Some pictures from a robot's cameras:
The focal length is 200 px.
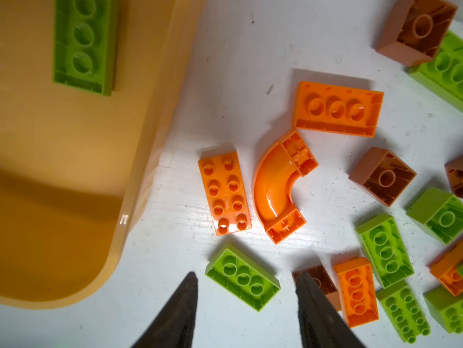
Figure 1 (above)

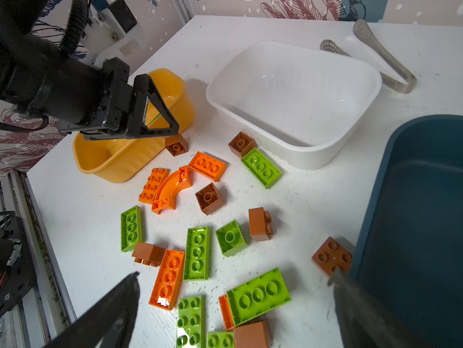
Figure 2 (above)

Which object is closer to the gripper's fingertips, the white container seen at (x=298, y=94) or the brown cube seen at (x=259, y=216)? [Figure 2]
The brown cube.
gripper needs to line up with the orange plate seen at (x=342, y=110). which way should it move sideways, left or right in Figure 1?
Right.
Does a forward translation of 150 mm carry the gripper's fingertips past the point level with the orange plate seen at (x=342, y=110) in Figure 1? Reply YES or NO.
YES.
